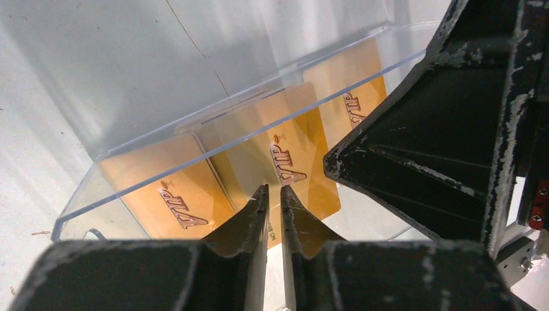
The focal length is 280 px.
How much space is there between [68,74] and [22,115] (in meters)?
0.027

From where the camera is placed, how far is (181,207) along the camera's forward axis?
142 mm

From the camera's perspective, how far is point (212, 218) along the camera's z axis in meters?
0.147

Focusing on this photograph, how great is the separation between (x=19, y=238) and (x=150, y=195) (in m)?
0.072

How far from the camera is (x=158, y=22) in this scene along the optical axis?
0.130 metres

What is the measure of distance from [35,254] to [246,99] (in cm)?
13.9

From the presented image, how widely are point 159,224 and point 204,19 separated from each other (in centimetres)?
10.9

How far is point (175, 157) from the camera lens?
0.414 feet

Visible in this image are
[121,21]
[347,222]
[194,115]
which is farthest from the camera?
[347,222]

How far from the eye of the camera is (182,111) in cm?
14.8

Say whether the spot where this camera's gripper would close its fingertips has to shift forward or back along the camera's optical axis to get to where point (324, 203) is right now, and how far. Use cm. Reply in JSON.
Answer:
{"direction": "forward", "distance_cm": 2.1}

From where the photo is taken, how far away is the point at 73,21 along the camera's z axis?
0.389 feet

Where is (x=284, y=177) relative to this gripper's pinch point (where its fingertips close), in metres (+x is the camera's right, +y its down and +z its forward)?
(0.006, -0.007, 0.003)

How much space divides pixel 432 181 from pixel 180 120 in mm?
122

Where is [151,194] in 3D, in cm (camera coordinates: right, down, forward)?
(-6.2, 1.9, 13.8)

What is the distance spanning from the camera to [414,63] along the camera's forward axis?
0.635 ft

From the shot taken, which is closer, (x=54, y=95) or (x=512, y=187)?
(x=512, y=187)

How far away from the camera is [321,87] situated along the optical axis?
16.8 centimetres

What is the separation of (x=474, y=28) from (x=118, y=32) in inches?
5.41

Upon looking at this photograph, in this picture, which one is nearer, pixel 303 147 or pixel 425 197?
pixel 425 197

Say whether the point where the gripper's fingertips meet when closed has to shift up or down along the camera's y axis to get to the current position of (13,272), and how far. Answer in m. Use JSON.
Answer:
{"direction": "down", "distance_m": 0.042}

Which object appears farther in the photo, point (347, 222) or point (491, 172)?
point (347, 222)

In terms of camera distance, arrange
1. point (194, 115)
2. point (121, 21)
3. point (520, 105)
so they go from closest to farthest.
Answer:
point (520, 105) < point (121, 21) < point (194, 115)

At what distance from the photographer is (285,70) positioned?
16.1 centimetres

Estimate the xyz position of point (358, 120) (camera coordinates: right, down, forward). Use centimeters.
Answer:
(5.5, -2.3, 18.6)

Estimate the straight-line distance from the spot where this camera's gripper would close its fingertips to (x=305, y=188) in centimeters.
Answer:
2.1

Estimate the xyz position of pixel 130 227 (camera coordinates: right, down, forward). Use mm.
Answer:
(-84, 41, 158)
